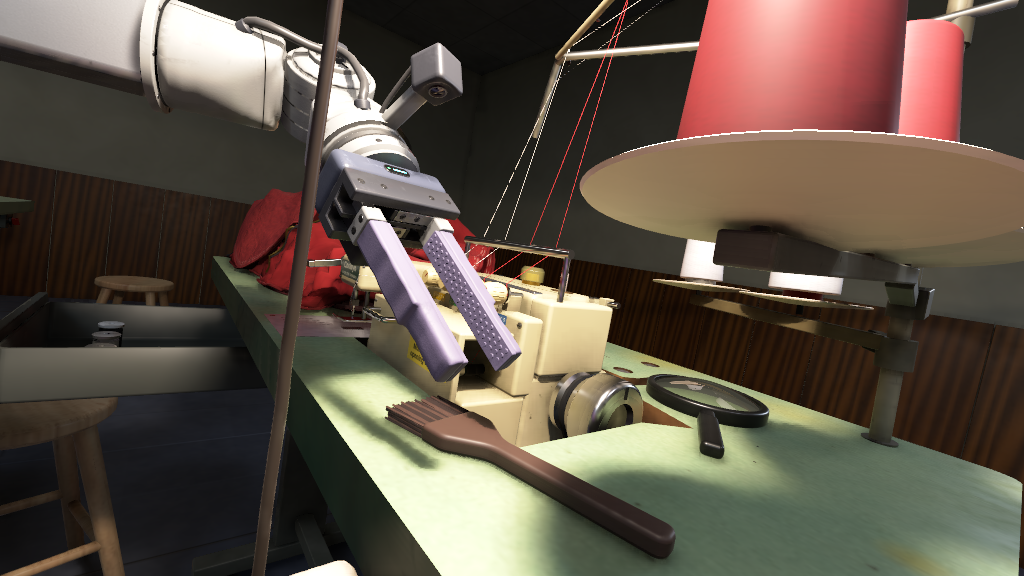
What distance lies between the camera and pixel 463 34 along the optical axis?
4.134 metres

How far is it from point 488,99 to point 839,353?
415.6 centimetres

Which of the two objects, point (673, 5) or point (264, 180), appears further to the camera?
point (264, 180)

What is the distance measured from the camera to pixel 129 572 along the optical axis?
3.259 ft

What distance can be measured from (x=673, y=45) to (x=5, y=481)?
1960mm

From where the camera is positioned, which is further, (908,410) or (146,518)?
(908,410)

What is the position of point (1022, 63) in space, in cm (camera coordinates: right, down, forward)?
(214.7, -94.4, 179.3)

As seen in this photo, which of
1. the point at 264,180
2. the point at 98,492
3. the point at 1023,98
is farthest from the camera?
the point at 264,180

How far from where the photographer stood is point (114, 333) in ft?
1.853

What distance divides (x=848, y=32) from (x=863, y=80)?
0.047ft

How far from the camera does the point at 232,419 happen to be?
5.880 ft

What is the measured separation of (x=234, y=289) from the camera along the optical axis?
0.637m

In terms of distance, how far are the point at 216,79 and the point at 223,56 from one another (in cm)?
1.5

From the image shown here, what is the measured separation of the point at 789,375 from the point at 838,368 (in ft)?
0.752

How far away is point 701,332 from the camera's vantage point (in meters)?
2.741

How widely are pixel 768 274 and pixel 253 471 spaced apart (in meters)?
2.679

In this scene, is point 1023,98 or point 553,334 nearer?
point 553,334

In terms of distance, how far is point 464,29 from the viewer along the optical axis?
13.242 feet

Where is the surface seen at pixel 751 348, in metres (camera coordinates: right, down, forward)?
(1.407, 0.355, 2.504)

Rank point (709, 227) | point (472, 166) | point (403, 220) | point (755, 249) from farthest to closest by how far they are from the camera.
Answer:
1. point (472, 166)
2. point (403, 220)
3. point (709, 227)
4. point (755, 249)

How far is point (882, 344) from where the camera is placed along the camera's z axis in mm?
400

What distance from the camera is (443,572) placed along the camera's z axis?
0.503ft

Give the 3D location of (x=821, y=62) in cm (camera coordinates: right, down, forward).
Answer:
(8.7, -6.4, 12.0)
